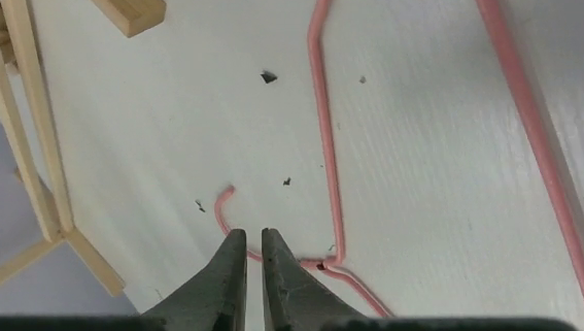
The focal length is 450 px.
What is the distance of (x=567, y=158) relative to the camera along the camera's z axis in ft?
0.443

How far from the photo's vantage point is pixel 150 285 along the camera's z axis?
1.910 feet

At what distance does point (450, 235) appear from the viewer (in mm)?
182

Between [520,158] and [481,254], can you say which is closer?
[520,158]

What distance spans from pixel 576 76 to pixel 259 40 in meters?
0.114

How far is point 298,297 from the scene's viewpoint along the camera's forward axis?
0.283 ft

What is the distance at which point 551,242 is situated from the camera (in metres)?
0.154

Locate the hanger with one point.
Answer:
(325, 124)

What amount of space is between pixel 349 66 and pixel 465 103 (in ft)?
0.141

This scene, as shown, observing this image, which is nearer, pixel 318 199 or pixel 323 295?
pixel 323 295

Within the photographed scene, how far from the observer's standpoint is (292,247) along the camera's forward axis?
273 mm

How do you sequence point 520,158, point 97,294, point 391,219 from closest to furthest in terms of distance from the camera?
point 520,158, point 391,219, point 97,294

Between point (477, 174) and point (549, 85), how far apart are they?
0.040 metres

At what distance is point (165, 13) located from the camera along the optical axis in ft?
0.724

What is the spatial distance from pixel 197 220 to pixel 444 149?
23.1 centimetres

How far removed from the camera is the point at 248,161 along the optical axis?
248mm

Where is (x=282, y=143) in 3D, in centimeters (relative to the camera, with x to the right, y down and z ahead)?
(-0.5, -1.0, 21.9)

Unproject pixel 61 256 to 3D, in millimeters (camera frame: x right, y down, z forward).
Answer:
(-414, 162, 761)
